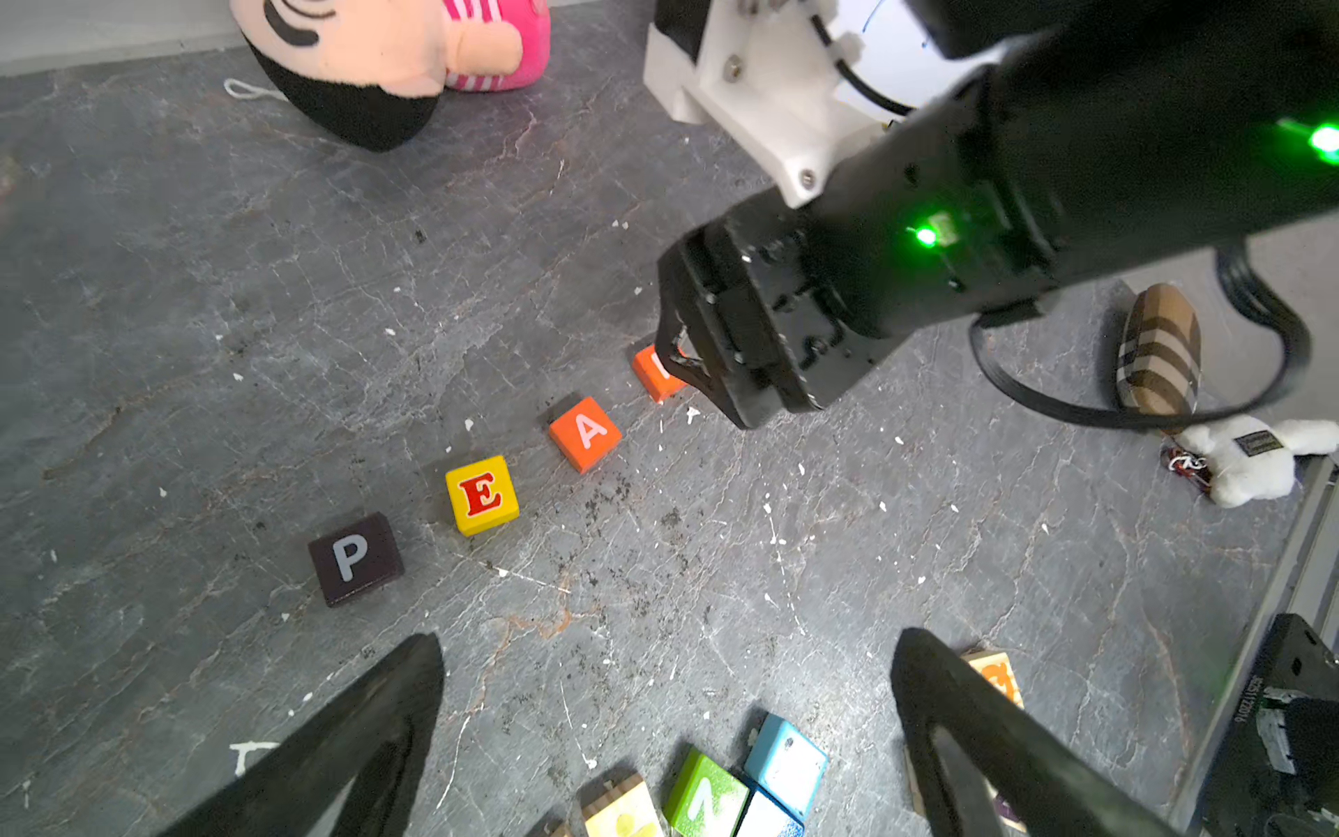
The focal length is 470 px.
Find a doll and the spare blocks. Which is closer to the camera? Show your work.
Doll: pixel (392, 57), depth ≈ 25.9 cm
Spare blocks: pixel (709, 797), depth ≈ 21.6 cm
Depths: 21.6 < 25.9
Closer: spare blocks
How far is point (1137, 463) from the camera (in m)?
0.39
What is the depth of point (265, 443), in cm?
23.4
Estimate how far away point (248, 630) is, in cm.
20.7
